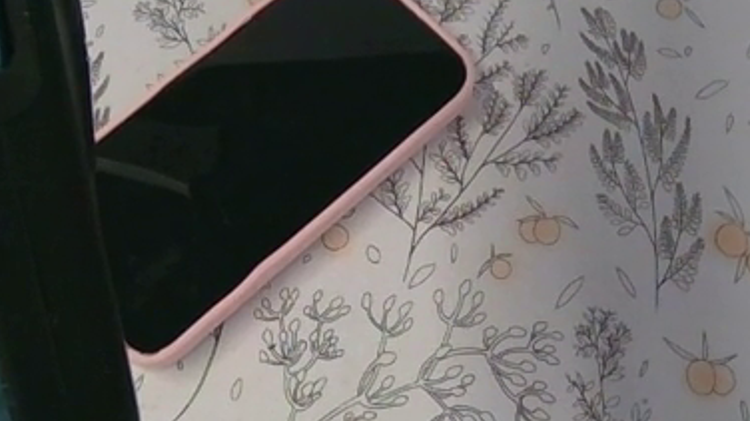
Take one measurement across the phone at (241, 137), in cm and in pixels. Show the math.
Real size: about 7.5 cm
Opposite edges: (181, 68), (322, 231)
Size in the image = sqrt((322 - 181)^2 + (231 - 68)^2) = 216 px
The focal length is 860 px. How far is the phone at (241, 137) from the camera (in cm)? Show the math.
Depth = focal length * real size / size in the image = 860 * 7.5 / 216 = 29.9 cm
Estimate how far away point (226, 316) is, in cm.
27.0
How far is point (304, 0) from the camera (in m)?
0.299
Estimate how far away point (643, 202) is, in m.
0.286
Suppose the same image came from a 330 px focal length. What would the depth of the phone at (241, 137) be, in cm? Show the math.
Depth = focal length * real size / size in the image = 330 * 7.5 / 216 = 11.5 cm
